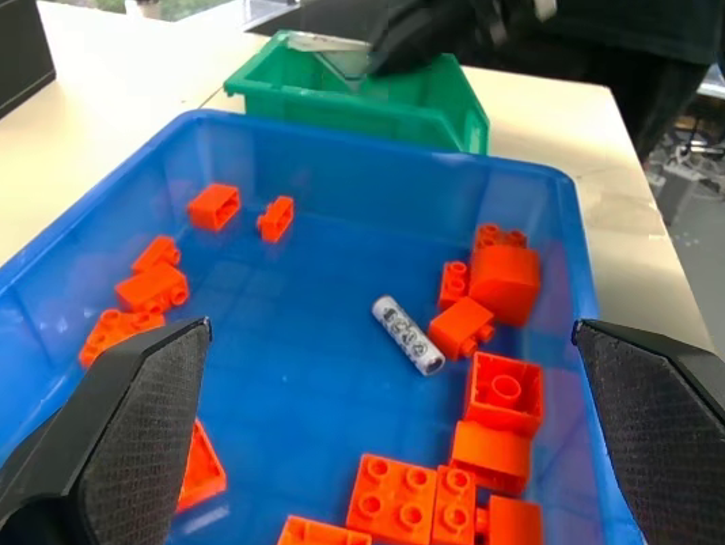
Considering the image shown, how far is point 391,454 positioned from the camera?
0.716 feet

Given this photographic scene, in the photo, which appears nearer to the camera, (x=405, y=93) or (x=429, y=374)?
(x=429, y=374)

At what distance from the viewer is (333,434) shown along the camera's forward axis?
0.224m

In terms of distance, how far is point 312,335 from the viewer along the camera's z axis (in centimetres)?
26.8

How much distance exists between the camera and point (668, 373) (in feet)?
0.244

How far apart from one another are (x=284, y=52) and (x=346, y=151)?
13.6cm

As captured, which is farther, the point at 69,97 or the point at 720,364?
the point at 69,97

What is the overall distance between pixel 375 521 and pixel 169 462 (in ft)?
0.423

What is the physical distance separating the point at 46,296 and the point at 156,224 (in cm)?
9.0

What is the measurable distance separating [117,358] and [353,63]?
0.381 metres

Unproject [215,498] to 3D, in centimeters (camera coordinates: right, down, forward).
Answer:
(-5.6, 8.6, 19.7)

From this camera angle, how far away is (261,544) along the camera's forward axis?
0.185 metres

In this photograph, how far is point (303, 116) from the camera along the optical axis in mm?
334

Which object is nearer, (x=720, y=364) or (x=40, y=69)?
(x=720, y=364)

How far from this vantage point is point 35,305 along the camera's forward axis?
0.210m

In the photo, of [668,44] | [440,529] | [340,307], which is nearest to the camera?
[440,529]

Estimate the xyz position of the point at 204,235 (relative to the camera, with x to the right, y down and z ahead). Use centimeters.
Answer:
(-9.6, -2.2, 32.3)

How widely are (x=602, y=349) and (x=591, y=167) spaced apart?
1.408 ft

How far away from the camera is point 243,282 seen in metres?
0.294

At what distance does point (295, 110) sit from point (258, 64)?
0.198 ft

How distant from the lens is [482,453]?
0.678ft

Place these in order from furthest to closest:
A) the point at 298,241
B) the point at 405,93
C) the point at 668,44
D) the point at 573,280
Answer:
the point at 668,44, the point at 405,93, the point at 298,241, the point at 573,280

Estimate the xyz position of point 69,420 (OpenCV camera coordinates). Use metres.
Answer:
(-0.035, 0.018, 0.062)
